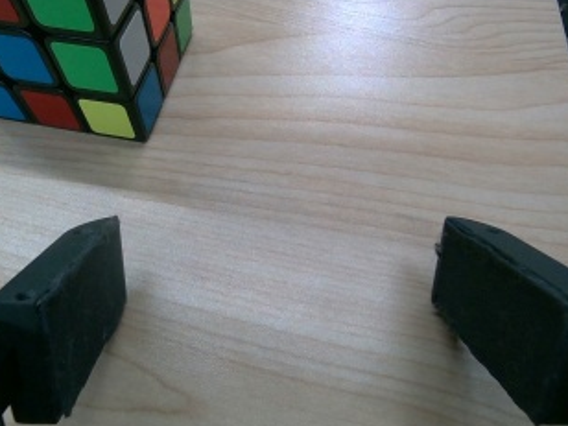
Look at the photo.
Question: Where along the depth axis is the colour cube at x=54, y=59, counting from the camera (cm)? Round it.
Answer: Approximately 10 centimetres.

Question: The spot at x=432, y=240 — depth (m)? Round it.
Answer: I'd say 0.11 metres.

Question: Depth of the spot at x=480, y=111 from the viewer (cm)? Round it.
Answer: Close to 14 centimetres.

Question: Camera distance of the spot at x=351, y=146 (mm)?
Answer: Maybe 129 millimetres.

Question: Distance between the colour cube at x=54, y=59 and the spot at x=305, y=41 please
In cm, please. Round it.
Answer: Approximately 9 centimetres.

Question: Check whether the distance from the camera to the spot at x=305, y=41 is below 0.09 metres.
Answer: No

